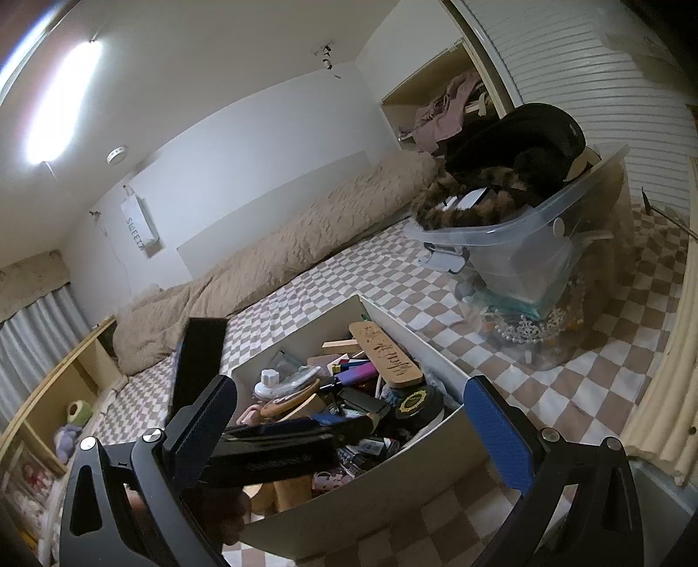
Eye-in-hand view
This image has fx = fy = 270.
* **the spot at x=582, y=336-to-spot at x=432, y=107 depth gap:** 75.4 cm.
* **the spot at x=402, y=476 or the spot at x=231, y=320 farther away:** The spot at x=231, y=320.
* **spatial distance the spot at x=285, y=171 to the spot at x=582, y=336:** 139.7 cm.
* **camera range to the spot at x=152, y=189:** 105.9 cm.
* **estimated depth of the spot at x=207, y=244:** 125.1 cm.
